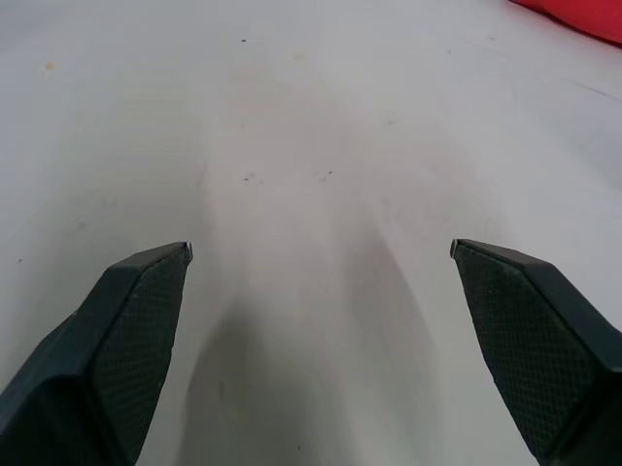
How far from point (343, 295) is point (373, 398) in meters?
0.034

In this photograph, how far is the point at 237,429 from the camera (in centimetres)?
10.0

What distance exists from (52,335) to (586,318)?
3.40 inches

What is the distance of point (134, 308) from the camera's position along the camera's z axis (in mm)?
68

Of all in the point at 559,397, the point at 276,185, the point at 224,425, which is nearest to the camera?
the point at 559,397

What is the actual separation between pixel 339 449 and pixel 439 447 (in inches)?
1.09

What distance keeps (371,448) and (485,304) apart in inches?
1.99

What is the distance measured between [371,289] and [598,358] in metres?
0.079

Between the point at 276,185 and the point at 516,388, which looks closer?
the point at 516,388

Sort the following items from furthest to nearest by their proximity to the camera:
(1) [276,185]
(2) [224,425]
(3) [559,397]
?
(1) [276,185], (2) [224,425], (3) [559,397]

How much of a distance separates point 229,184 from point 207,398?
8.2 centimetres

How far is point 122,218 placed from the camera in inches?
5.28

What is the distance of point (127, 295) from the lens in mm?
67

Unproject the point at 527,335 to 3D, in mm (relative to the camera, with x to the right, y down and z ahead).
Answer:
(41, 19, 71)

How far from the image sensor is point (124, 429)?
0.063 metres

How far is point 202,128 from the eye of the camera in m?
0.176

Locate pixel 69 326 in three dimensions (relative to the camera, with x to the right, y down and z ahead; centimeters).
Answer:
(-3.9, 1.5, 6.1)

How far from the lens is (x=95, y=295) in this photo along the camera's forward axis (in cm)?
6.6

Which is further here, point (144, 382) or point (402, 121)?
point (402, 121)

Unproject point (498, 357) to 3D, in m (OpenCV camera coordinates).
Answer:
(0.041, 0.027, 0.081)

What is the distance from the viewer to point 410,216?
0.157m

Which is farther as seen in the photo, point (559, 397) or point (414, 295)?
point (414, 295)

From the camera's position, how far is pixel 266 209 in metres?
0.148
